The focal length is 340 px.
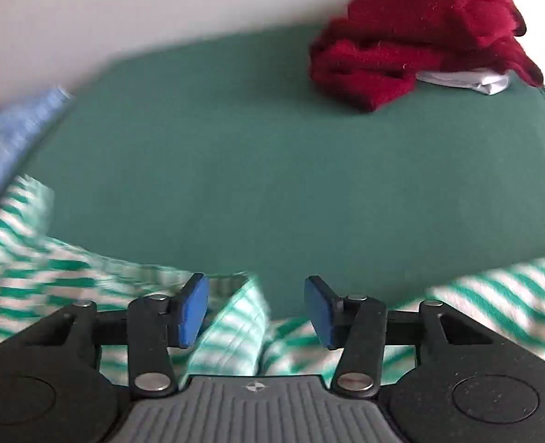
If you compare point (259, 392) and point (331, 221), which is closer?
point (259, 392)

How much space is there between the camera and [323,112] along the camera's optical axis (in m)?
0.386

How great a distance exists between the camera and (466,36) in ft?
1.047

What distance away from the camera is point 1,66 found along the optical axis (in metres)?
0.627

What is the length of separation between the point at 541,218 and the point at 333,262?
19.9cm

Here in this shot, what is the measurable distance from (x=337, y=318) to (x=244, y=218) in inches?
8.82

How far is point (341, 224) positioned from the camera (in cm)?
29.3

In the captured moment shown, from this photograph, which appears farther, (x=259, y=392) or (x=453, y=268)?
(x=453, y=268)

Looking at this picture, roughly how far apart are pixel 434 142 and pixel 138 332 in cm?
33.4

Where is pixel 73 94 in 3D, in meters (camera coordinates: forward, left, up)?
(0.692, 0.470, 0.302)

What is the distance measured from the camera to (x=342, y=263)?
0.890 feet

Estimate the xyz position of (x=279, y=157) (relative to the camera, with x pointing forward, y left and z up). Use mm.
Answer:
(359, -8, 67)

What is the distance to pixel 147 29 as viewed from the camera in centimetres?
54.9

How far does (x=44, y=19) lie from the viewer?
20.77 inches

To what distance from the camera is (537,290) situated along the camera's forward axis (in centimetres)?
20.3

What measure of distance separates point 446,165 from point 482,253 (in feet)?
0.322

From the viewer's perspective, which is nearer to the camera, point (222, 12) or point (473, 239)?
point (473, 239)

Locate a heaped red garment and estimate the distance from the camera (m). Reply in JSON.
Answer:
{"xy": [417, 48], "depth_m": 0.354}

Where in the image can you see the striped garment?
(37, 280)
